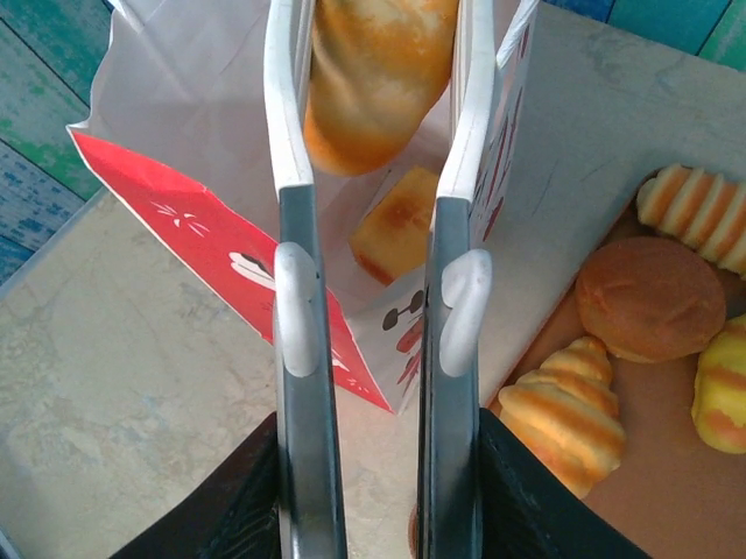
**Question:** Camera view: the round bun seen at x=648, y=297 left or right of the gripper?
**Answer:** right

**Question:** How far sideways must you move the gripper to be aligned with the croissant seen at x=561, y=408, in m?
**Answer:** 0.116 right

**Question:** Find the distance between the croissant seen at x=561, y=408 and the camera. (in m) Number only.
**Answer:** 0.290

